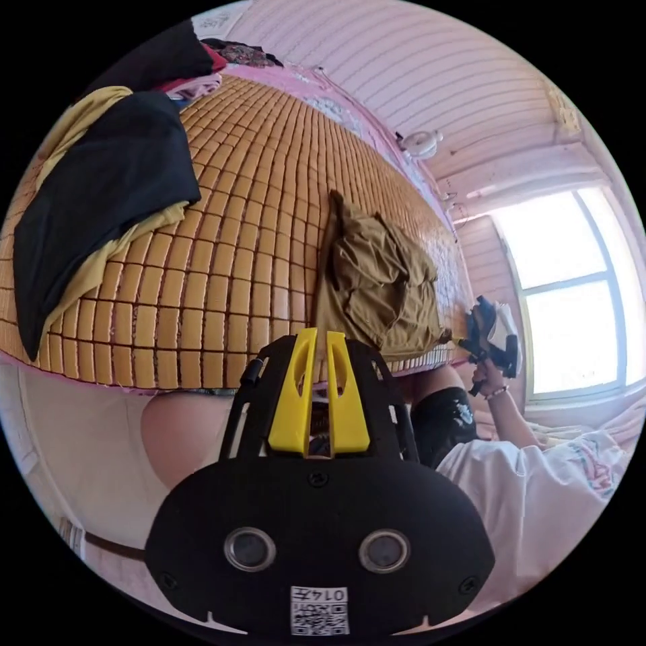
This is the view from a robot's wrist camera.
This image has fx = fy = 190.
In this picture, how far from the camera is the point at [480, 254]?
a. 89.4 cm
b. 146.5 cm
b. 146.5 cm
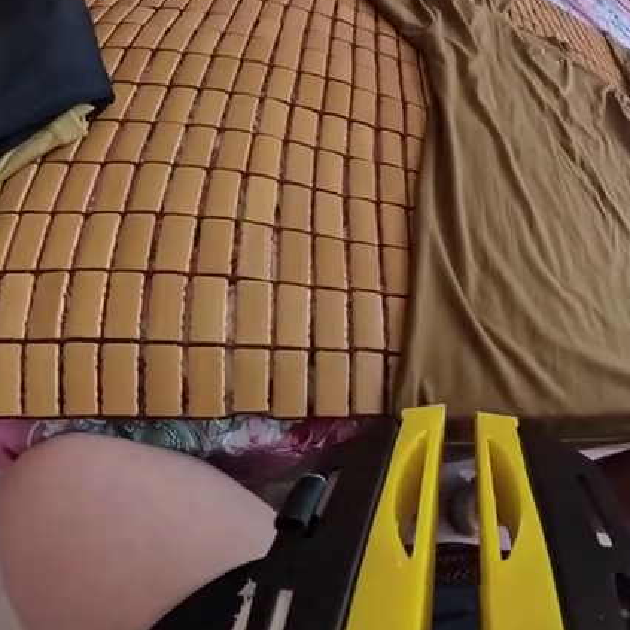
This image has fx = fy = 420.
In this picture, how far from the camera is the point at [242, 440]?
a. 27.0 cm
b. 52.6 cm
a. 27.0 cm
